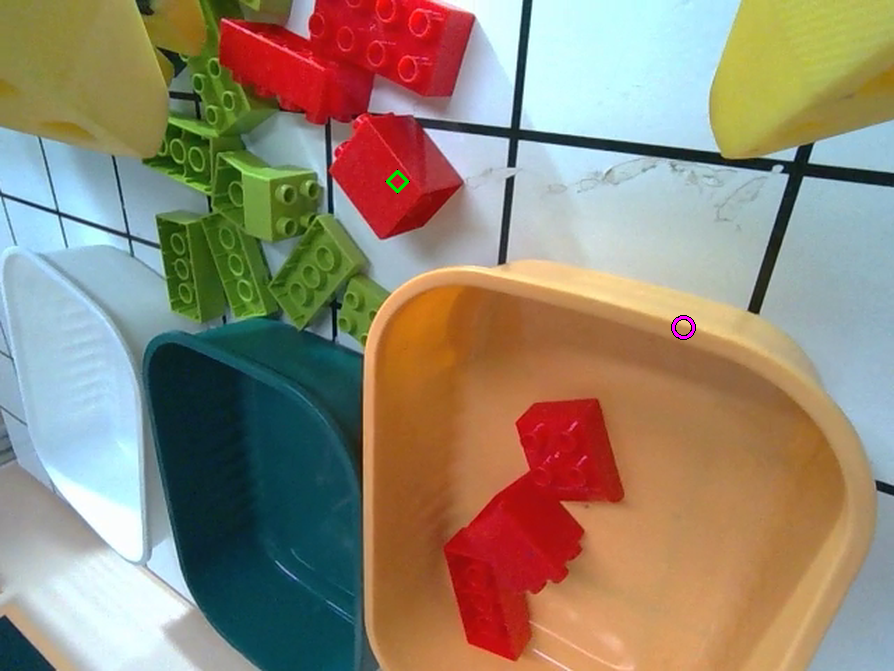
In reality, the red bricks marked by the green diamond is 4.3 centimetres wide.
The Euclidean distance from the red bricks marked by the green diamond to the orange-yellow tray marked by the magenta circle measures 12.5 centimetres.
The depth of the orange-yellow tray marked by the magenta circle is 14.3 centimetres.
